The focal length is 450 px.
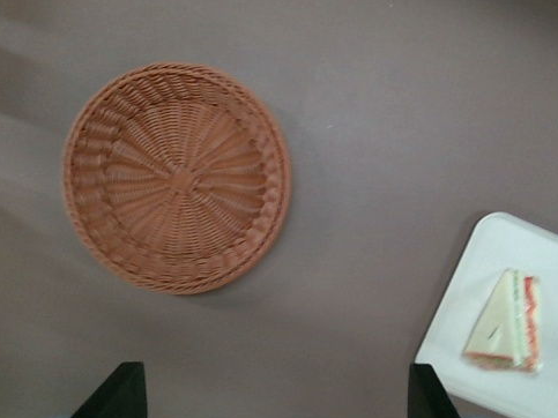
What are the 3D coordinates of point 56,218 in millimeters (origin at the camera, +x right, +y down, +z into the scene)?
(-311, 15, 651)

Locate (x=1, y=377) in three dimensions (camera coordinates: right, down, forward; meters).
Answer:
(-0.399, 0.243, 0.667)

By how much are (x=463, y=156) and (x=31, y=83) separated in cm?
60.2

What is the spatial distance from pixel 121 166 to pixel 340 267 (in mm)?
330

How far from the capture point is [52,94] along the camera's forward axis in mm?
643

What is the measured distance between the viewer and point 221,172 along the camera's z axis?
618 mm

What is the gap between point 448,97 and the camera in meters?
0.60

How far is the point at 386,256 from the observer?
620mm

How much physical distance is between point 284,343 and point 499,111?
44.3cm

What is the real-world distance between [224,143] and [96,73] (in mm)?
201

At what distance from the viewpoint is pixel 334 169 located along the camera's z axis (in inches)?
24.37

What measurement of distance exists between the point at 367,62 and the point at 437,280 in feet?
1.04

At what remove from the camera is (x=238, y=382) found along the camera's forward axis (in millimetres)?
643

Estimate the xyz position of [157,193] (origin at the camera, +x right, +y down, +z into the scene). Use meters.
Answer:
(-0.164, -0.021, 0.627)

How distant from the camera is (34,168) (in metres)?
0.65

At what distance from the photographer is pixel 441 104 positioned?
605 mm

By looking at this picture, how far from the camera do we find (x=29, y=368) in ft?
2.18

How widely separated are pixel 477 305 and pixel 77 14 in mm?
683
